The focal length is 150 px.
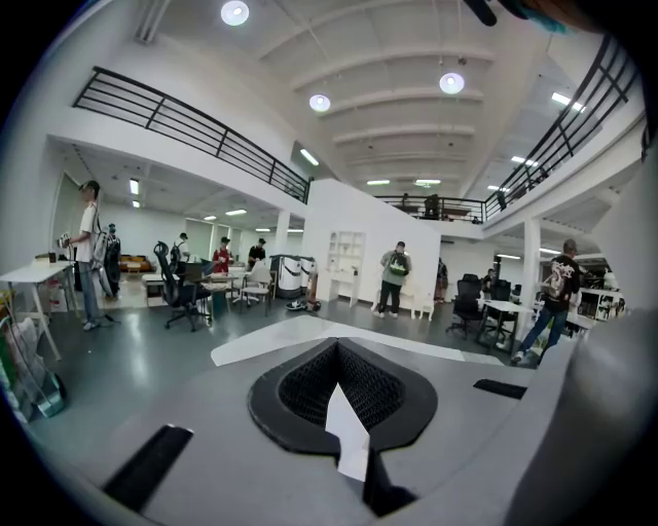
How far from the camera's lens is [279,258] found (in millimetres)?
3557

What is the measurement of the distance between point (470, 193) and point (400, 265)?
6675 millimetres

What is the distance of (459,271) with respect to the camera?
4663 mm

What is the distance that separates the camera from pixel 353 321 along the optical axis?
9.140 feet

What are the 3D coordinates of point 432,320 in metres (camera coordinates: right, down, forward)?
(2.234, 1.304, 3.053)

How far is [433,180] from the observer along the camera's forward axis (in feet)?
20.371

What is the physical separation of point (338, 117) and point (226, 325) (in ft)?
22.219

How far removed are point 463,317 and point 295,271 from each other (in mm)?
3681

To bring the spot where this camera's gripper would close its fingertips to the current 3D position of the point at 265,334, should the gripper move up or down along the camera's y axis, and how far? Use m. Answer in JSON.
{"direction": "down", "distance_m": 0.298}

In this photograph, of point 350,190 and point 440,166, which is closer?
point 350,190

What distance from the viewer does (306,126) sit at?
4.273m

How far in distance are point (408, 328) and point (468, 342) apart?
1105 millimetres

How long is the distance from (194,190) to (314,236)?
3.563 meters

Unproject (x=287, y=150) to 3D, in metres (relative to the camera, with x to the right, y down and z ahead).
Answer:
(-1.374, -3.370, 3.995)

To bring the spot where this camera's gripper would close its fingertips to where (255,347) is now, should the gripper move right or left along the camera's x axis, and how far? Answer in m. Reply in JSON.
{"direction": "left", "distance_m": 0.331}

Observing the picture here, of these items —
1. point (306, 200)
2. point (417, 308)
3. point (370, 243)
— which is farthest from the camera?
point (306, 200)

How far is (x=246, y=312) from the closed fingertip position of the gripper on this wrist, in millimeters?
2888

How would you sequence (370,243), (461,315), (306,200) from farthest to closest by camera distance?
1. (306,200)
2. (370,243)
3. (461,315)

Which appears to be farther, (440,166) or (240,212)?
(440,166)

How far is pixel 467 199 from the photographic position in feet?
13.056

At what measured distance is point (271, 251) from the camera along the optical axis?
785.8 cm

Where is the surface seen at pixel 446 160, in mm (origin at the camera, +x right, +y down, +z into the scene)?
(4833, -4340, 5059)

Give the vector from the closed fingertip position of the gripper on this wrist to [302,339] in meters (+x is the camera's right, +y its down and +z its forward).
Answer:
(-0.153, 0.318, 0.586)

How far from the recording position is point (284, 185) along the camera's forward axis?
4035mm

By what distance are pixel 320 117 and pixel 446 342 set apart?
7.361 meters

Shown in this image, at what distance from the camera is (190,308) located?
1.717 m

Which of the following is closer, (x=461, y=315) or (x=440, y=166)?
(x=461, y=315)
